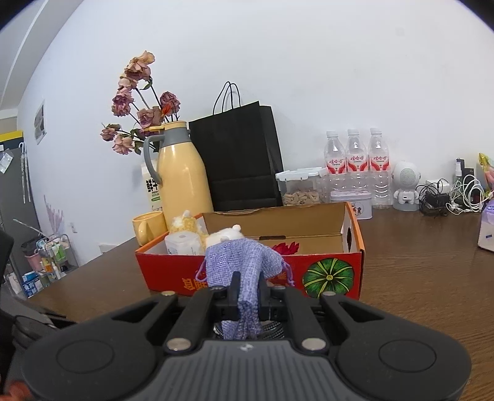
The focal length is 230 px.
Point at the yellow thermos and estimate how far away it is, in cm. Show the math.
Pixel: (182, 182)
Edges: (153, 179), (203, 162)
Apparent size = sqrt((203 - 153)^2 + (179 - 162)^2) = 53 px
Actual size ≈ 13.7 cm
Depth = focal length * actual size / apparent size = 230 * 13.7 / 53 = 59.5 cm
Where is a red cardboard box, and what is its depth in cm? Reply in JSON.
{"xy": [327, 271], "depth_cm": 23.9}
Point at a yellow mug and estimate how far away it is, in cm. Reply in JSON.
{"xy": [148, 228], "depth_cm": 56.7}
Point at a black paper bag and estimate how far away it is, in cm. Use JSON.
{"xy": [241, 160], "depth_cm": 62.4}
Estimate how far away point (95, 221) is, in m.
1.228
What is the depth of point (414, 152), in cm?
51.7
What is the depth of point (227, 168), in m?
0.651
